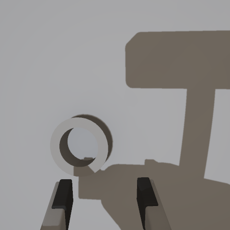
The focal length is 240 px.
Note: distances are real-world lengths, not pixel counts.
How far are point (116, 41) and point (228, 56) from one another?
0.286ft

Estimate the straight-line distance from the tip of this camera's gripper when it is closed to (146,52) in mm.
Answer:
110

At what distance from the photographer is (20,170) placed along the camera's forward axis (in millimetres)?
218

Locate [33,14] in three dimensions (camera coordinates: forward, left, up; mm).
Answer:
(202, 70, 87)

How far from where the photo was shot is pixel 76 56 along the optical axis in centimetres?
20.0

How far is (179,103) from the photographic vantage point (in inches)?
7.52

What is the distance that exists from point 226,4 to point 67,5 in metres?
0.125

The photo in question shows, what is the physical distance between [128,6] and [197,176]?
0.148 metres

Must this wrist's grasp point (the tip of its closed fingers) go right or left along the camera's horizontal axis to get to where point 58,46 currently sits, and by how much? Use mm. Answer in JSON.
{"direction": "left", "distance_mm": 41}

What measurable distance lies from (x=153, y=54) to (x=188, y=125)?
0.063 m

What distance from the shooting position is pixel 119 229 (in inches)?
8.24

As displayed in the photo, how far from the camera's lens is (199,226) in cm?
19.8

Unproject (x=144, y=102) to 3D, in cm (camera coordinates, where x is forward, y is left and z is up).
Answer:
(19.5, -2.5, 1.0)

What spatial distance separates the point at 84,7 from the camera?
195 millimetres

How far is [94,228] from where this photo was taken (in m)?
0.213

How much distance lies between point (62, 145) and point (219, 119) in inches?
5.02

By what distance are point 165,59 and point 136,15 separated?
43 mm

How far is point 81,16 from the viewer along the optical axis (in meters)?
0.196

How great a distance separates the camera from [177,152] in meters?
0.195

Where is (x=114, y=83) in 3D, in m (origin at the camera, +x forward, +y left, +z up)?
(0.197, 0.000, 0.026)
